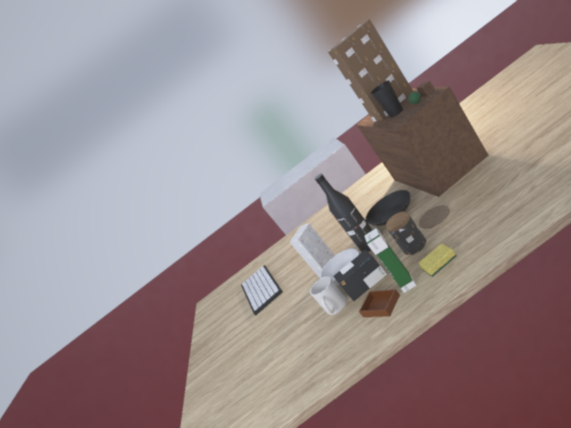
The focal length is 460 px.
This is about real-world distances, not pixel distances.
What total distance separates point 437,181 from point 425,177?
4.3 centimetres

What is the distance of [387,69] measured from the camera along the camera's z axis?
1.56 metres

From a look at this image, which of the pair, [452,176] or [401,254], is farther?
[452,176]

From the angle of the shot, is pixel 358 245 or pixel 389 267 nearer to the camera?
pixel 389 267

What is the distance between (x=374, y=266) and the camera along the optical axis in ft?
4.29

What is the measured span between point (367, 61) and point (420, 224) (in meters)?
0.57

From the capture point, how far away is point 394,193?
5.350 ft

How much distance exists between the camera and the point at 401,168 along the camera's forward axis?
1.62 m

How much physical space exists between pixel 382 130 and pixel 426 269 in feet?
1.77

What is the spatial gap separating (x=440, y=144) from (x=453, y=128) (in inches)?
2.64

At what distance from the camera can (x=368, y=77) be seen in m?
1.52

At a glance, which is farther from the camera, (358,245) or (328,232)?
(328,232)

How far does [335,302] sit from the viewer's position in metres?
1.33

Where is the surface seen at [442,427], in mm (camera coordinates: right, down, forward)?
(590, 805, 1687)

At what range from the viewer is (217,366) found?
1.55 meters

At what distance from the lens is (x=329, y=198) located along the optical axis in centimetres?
144.2

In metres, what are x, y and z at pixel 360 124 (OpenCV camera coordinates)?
(0.282, -0.334, 1.692)
